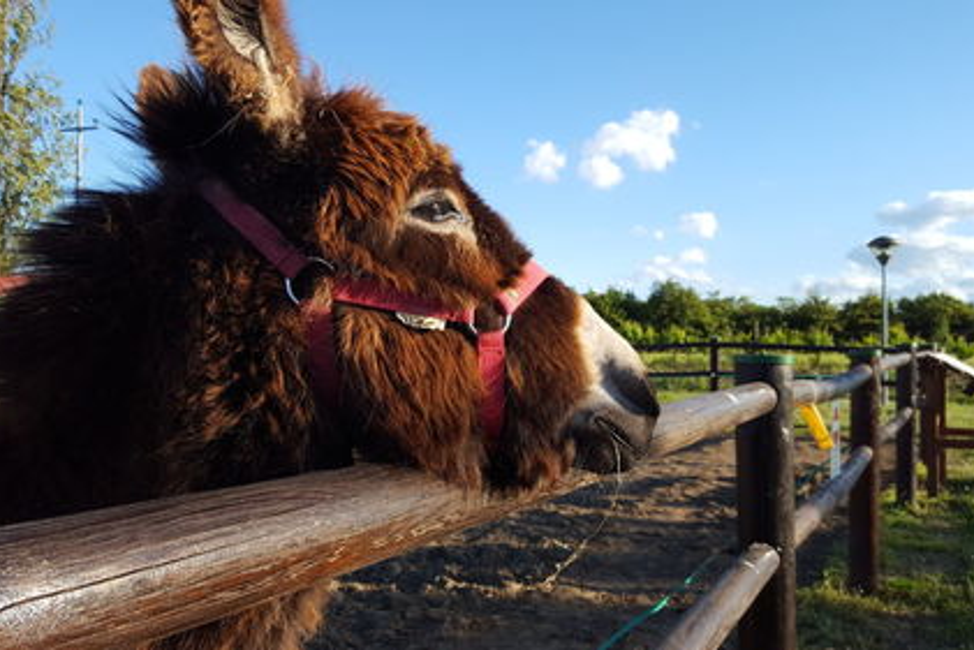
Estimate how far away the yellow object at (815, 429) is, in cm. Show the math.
Edges: (805, 403), (828, 450)
Physical size ≈ 24.8 cm
Size in pixels = √((828 - 805)² + (450 - 403)²) = 52 px
Focal length ≈ 720 px
Distance from the camera = focal length · physical size / size in pixels = 720 · 24.8 / 52 = 343.4 cm
